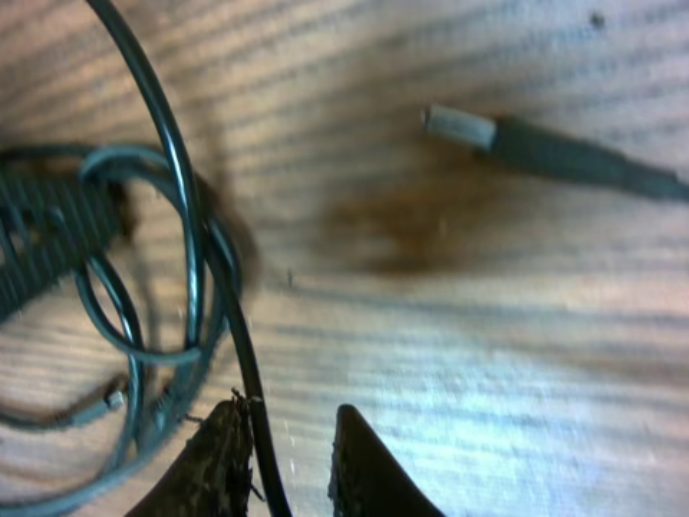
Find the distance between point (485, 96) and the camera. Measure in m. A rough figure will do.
Seen from the camera, point (485, 96) lies at a depth of 0.11 meters.
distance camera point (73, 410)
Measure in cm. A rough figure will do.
The distance between the lens and point (73, 410) is 17 centimeters.
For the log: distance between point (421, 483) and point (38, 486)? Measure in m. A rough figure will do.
The straight-line distance between point (421, 483) and point (38, 486) is 0.16 meters.
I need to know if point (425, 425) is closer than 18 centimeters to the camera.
Yes
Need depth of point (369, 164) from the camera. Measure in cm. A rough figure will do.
Measured from the camera, point (369, 164) is 12 centimeters away.
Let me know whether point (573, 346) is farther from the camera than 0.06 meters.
Yes
